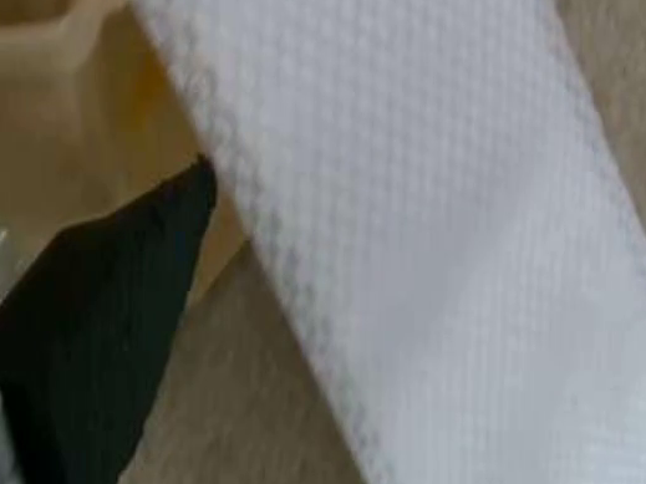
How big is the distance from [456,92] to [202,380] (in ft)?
0.28

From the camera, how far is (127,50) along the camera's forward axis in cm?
11.6

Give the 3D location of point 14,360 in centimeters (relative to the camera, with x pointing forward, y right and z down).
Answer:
(7.7, -3.5, 1.0)

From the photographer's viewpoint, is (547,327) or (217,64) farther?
(547,327)

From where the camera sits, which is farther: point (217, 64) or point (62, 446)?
point (217, 64)

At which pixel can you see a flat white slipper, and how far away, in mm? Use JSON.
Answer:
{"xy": [403, 107], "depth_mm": 136}

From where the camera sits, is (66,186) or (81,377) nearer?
(81,377)

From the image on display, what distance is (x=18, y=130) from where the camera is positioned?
0.329 feet

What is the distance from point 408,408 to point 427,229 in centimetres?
3.3

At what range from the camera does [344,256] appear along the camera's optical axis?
134 mm

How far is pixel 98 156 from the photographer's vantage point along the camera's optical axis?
0.12m

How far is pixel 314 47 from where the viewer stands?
0.409 feet

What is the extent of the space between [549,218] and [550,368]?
0.107ft

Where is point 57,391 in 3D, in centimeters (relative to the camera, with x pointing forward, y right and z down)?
(7.7, -3.0, 1.3)

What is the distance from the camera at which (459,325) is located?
15.1 centimetres

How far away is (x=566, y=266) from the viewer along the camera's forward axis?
165 mm

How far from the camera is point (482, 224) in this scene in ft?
0.49
